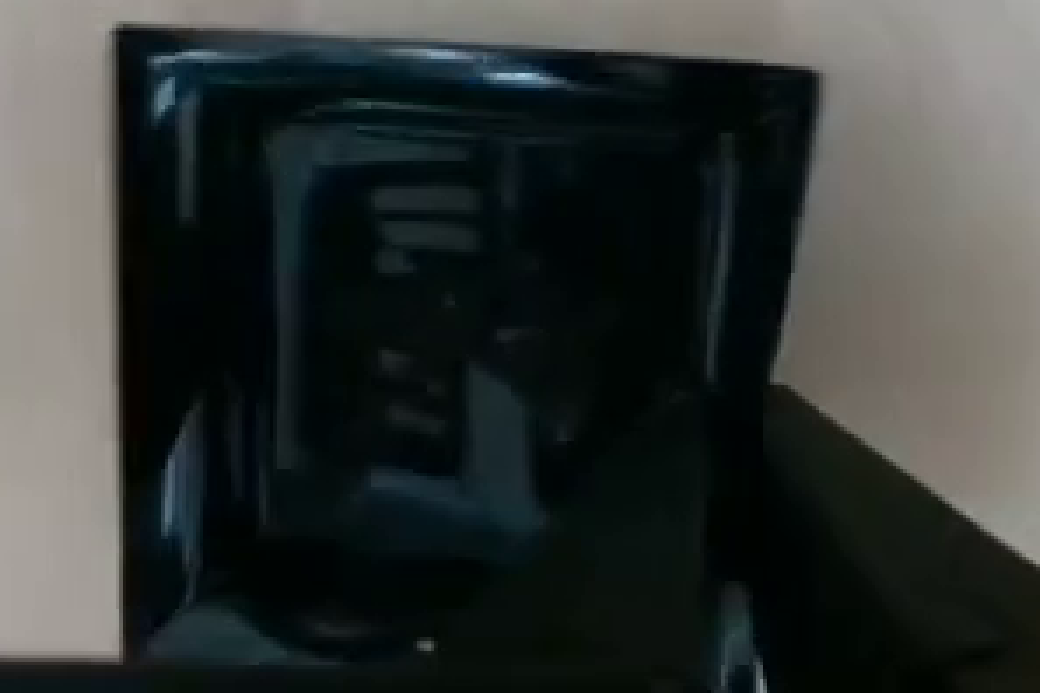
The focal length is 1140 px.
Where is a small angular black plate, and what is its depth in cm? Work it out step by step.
Pixel: (460, 236)
Opposite edges: (120, 337), (758, 404)
Apparent span = sqrt((758 - 120)^2 + (404 - 337)^2) = 642 px
True span: about 6.2 cm
Depth = focal length * true span / apparent span = 1140 * 6.2 / 642 = 11.0 cm
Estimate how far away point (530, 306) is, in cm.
10.7
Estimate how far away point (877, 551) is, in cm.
7.0
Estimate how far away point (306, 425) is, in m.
0.110
